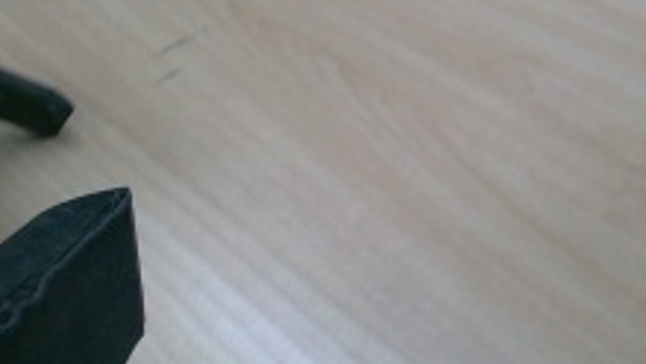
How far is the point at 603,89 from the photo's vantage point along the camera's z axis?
11.98 inches

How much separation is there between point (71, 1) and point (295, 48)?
14.8 cm

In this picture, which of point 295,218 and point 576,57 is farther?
point 576,57

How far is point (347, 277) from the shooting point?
9.83 inches

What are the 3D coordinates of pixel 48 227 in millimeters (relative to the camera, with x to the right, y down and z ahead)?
(-34, 6, 81)

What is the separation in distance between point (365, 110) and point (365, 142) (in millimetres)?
21

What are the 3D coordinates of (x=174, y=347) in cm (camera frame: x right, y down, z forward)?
(-5.3, 6.0, 23.7)

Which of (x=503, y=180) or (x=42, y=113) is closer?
(x=503, y=180)

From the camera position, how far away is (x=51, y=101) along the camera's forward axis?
1.005 ft

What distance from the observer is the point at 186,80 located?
33.5 cm

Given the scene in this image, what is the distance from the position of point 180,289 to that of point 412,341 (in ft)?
0.302

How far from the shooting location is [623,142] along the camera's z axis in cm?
28.1

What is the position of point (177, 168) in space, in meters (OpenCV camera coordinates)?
(-0.065, -0.006, 0.294)

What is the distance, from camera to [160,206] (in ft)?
0.922

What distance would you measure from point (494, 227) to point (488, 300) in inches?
1.35

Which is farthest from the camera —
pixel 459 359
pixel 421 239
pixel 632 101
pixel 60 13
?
pixel 60 13

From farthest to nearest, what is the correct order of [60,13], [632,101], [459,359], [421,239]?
[60,13] → [632,101] → [421,239] → [459,359]

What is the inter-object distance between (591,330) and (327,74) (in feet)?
0.580

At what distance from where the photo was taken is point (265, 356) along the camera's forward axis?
0.760ft

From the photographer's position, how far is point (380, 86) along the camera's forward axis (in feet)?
1.046

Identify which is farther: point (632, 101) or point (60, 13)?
point (60, 13)

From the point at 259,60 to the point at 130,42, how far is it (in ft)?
0.251

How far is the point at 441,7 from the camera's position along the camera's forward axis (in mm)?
357
